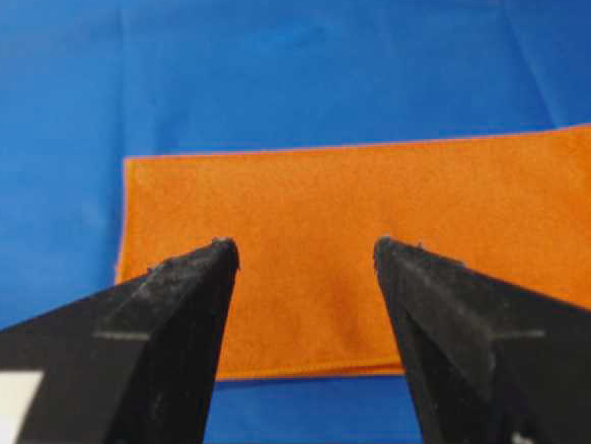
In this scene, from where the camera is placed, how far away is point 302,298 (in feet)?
1.149

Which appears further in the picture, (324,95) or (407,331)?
(324,95)

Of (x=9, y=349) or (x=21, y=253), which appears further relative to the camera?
(x=21, y=253)

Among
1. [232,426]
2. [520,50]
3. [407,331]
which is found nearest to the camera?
[407,331]

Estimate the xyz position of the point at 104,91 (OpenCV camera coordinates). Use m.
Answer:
(-0.125, -0.086, 0.433)

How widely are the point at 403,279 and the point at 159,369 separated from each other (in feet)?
0.184

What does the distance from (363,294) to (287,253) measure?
1.89 inches

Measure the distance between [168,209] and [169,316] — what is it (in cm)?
28.2

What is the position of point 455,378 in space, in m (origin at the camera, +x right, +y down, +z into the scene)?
(0.029, 0.029, 0.120)

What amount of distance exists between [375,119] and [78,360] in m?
0.353

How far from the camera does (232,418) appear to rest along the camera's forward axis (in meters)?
0.324

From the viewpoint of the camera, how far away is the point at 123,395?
8.5 cm

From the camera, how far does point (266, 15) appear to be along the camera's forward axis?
46.5cm

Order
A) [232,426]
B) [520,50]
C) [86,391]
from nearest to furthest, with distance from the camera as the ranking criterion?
[86,391] < [232,426] < [520,50]

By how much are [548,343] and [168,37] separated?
1.356 feet

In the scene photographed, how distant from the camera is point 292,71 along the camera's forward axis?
441 millimetres

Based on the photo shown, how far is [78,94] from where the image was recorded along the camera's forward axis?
432mm

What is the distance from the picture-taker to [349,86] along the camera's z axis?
43.3 cm

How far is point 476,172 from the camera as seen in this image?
0.391 m

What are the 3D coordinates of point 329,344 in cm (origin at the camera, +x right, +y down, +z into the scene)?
(1.8, 6.3, 33.7)

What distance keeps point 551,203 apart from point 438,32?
15.1 centimetres

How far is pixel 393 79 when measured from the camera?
436 mm
